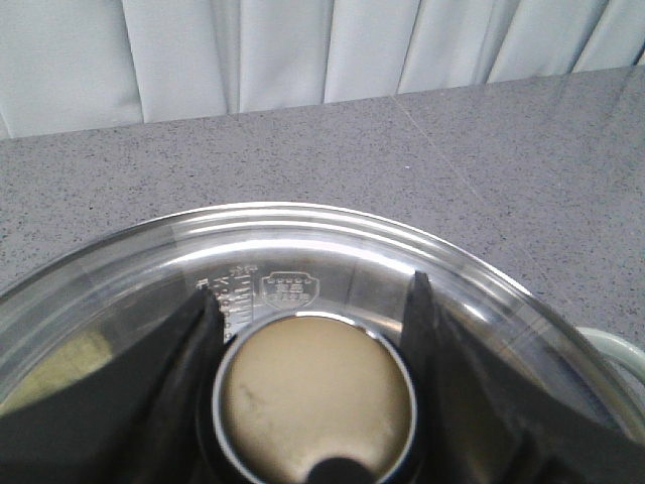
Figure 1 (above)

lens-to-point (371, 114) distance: 54.1 cm
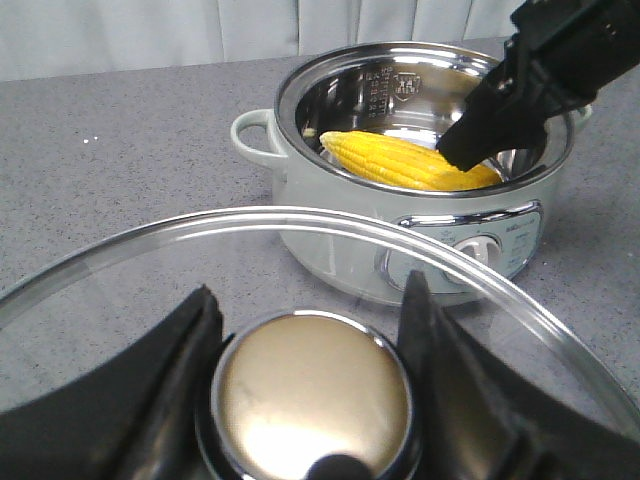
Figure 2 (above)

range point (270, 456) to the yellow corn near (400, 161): 34.7 cm
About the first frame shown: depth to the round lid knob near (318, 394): 9.4 cm
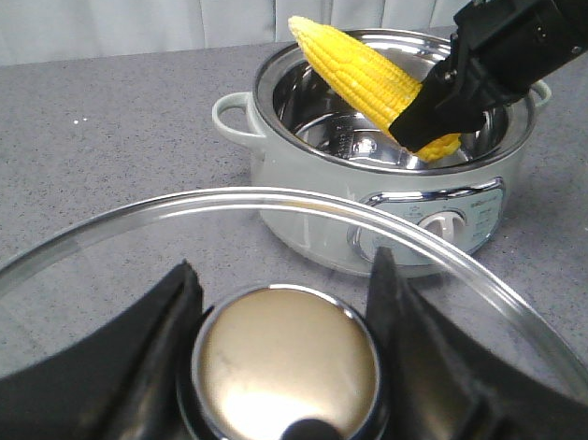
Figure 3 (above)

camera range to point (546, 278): 41.6 cm
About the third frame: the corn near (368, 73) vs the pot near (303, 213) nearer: the pot
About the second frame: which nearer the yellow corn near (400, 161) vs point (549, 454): point (549, 454)
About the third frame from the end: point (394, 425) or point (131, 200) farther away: point (131, 200)
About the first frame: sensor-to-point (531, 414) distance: 7.3 cm
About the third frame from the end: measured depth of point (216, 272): 20.6 cm
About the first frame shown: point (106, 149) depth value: 45.0 cm
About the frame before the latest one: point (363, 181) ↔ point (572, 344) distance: 18.0 cm
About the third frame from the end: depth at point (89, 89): 44.1 cm
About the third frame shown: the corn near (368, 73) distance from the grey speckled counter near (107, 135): 34.8 cm
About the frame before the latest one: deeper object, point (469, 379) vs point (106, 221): point (106, 221)
